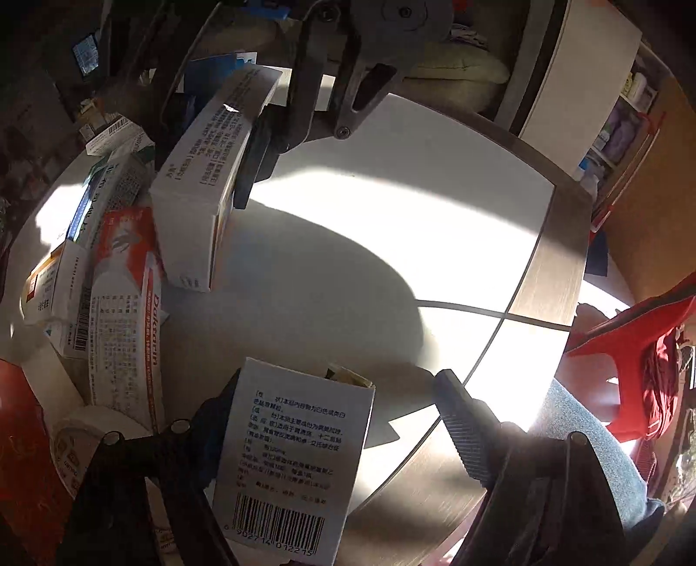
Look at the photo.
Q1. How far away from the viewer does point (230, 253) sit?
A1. 16.0 cm.

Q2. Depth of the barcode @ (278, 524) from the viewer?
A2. 5.7 cm.

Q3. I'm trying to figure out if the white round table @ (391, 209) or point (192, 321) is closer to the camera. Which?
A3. Point (192, 321).

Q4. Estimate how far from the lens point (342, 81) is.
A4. 8.6 cm.

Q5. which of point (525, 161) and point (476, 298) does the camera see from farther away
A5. Point (525, 161).

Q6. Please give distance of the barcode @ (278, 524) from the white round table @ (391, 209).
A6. 18.1 cm.

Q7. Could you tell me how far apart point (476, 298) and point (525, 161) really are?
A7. 18.8 cm.

